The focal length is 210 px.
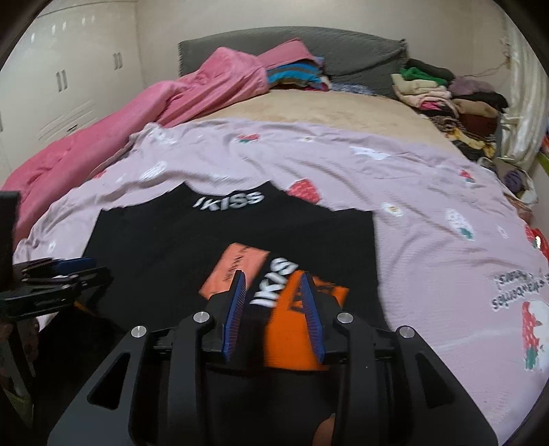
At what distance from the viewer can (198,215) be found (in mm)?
262

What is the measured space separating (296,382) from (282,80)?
160.2 centimetres

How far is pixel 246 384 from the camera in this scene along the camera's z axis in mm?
128

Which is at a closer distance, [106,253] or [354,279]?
[354,279]

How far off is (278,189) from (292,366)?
0.225 meters

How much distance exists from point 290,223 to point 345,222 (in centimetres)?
6.6

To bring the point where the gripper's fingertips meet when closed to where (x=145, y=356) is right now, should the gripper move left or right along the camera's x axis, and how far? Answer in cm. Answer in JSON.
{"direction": "left", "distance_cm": 4.5}

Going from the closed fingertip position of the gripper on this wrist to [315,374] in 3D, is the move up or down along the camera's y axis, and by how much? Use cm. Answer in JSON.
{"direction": "down", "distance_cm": 8.0}

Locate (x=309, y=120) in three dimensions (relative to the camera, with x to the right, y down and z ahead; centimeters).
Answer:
(12.6, -36.0, 65.7)

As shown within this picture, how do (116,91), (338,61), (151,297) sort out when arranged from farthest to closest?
(116,91) → (338,61) → (151,297)

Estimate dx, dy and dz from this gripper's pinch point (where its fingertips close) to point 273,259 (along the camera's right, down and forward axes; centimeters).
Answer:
(0.0, -0.4, 7.4)

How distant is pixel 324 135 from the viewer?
48.8cm

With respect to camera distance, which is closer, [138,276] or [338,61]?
[138,276]

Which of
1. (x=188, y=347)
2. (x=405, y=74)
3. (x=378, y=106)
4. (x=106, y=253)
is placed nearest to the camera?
(x=188, y=347)

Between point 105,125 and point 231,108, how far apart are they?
22.68 inches

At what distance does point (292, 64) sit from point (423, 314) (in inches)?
63.26

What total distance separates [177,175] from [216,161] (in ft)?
0.294

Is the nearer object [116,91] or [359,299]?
[359,299]

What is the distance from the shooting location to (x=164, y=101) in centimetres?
69.2

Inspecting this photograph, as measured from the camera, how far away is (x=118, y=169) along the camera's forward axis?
457 mm

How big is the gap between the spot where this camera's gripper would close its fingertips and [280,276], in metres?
0.061

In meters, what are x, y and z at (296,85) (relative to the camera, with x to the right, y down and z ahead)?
(0.173, -1.013, 1.279)

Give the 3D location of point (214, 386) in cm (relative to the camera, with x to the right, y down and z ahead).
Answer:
(-4.6, 12.7, 12.5)

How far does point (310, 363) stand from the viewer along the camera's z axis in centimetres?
13.3

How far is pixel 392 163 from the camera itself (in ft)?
1.274

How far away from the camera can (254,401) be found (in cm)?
11.7

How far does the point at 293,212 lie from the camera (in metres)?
0.262
